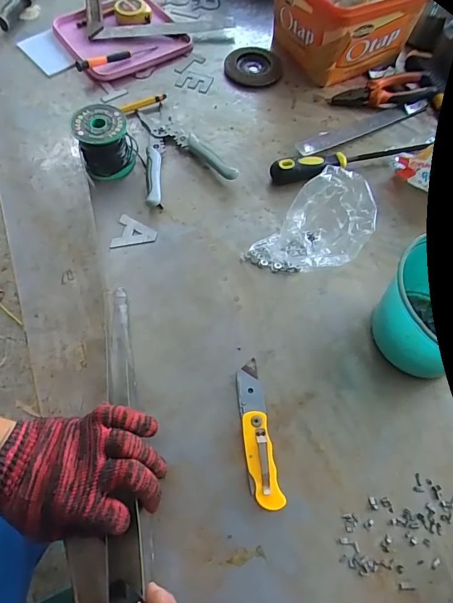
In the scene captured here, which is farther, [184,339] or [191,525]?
[184,339]

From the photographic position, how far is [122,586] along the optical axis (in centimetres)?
34.4

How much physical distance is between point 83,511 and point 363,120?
2.099 feet

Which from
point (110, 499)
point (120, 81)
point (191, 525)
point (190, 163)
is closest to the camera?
point (110, 499)

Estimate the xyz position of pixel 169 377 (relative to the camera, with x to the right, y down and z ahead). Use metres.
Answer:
(-0.062, 0.082, 0.432)

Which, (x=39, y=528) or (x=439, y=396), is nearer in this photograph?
(x=39, y=528)

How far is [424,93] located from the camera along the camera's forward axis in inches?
25.09

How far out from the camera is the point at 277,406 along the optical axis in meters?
0.422

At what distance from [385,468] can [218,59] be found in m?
0.684

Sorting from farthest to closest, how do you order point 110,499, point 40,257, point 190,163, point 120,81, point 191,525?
point 120,81 → point 190,163 → point 40,257 → point 191,525 → point 110,499

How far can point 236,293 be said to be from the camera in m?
0.480

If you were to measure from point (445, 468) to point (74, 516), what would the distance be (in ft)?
1.147

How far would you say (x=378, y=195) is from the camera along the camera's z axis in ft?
1.822

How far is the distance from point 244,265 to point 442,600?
38.1cm

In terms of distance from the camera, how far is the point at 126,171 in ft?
1.830

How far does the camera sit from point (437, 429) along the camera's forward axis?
0.415m

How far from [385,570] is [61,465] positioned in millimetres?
301

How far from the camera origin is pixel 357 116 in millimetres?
631

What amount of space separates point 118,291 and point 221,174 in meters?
0.216

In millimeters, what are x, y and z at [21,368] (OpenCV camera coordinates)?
(-618, 202, 1202)

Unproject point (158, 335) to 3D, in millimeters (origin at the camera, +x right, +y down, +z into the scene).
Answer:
(-77, 39, 453)

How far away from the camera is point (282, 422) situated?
415 mm

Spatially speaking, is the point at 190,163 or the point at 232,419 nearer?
the point at 232,419
